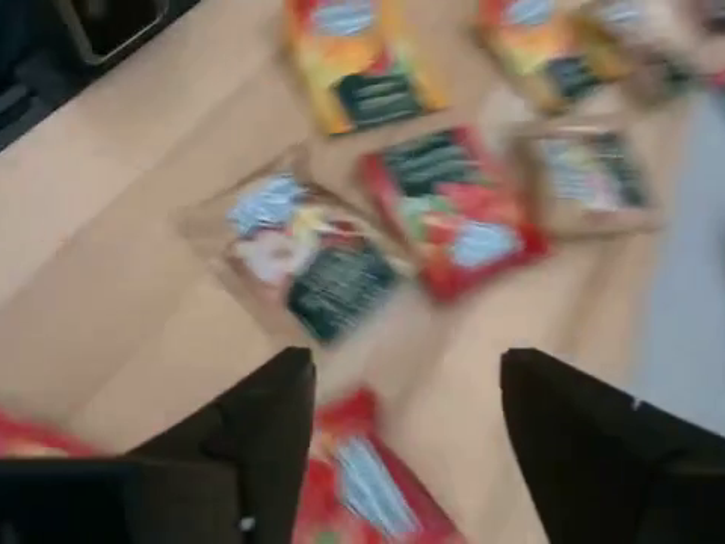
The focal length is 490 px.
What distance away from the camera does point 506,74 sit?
252 mm

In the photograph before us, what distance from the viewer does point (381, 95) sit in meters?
0.23

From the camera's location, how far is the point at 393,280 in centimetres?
19.7

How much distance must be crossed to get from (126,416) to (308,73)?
162 millimetres

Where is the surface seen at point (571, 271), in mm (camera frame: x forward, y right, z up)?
(219, 94, 0)

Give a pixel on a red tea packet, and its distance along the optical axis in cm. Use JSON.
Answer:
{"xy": [366, 484], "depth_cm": 16.2}

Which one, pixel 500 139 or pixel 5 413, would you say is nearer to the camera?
pixel 5 413

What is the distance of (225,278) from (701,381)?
20.9cm

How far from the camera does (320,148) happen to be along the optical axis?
8.26 inches

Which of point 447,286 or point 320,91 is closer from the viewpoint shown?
point 447,286

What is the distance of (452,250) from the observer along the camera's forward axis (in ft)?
0.66

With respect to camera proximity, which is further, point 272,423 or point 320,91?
point 320,91

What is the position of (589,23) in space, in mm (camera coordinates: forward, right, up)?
(273, 128, 140)

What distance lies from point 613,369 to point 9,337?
231 mm

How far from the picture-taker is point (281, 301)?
0.605 ft

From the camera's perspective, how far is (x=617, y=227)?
0.23 meters

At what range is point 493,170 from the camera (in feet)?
0.74

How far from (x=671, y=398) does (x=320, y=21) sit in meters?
0.23
